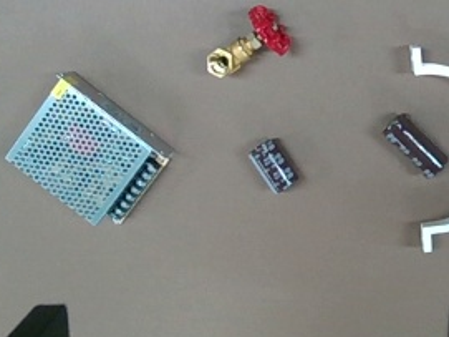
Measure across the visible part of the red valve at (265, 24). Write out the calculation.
Real size ≈ 4.9 cm
Edges: (254, 7), (283, 53)
Apparent size = √((283 - 254)² + (53 - 7)²) = 54 px
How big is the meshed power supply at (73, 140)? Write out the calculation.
Real size ≈ 12.6 cm
Edges: (36, 112), (142, 193)
Apparent size = √((142 - 36)² + (193 - 112)²) = 133 px
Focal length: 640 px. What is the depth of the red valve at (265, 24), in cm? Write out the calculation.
Depth = focal length · real size / apparent size = 640 · 4.9 / 54 = 58.1 cm
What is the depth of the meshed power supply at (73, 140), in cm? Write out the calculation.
Depth = focal length · real size / apparent size = 640 · 12.6 / 133 = 60.6 cm
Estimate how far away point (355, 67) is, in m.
0.621
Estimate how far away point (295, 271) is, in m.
0.654
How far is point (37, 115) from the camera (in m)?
0.607
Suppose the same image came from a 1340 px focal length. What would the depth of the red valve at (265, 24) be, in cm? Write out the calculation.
Depth = focal length · real size / apparent size = 1340 · 4.9 / 54 = 121.6 cm
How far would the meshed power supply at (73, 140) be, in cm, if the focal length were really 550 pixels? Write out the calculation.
Depth = focal length · real size / apparent size = 550 · 12.6 / 133 = 52.1 cm
